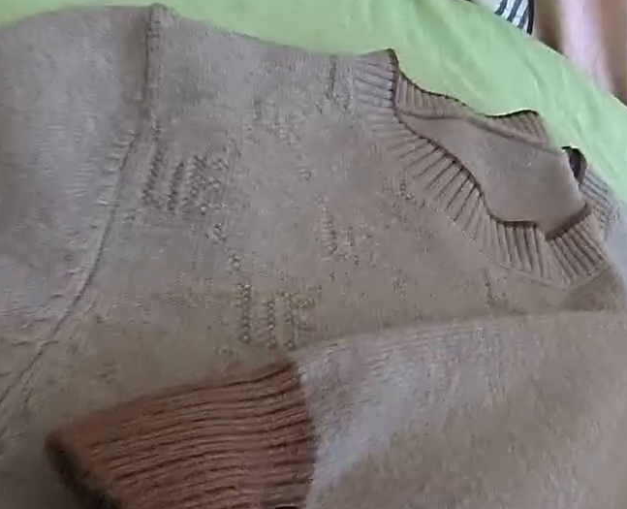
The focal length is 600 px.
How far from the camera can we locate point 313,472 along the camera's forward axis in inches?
4.98

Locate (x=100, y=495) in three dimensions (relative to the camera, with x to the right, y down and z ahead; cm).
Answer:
(-4.0, 4.5, 10.0)

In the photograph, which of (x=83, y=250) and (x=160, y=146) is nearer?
(x=83, y=250)

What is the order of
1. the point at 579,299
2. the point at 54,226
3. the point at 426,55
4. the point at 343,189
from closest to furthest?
the point at 54,226 → the point at 343,189 → the point at 579,299 → the point at 426,55

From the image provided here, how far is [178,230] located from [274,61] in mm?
94

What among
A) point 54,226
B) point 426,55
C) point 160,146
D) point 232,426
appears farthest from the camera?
point 426,55

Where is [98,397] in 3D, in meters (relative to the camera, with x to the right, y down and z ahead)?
(-0.048, 0.031, 0.125)

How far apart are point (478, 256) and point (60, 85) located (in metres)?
0.164

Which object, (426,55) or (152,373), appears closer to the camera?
(152,373)

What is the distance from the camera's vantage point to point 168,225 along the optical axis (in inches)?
6.38

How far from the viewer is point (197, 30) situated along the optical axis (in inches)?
7.92

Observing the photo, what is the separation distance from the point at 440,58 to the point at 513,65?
0.231ft

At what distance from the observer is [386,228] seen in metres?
0.212

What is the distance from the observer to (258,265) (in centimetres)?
17.0

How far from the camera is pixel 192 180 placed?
173 millimetres

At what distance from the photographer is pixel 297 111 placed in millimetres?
216

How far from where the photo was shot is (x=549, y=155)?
11.43 inches

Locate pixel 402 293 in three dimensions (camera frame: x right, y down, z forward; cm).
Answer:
(3.0, 1.2, 19.7)

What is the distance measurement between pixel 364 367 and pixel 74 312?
0.076 meters

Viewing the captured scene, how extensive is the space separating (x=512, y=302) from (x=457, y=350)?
6.2 centimetres

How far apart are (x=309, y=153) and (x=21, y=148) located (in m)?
0.098

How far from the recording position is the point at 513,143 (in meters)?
0.285

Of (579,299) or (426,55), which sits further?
(426,55)
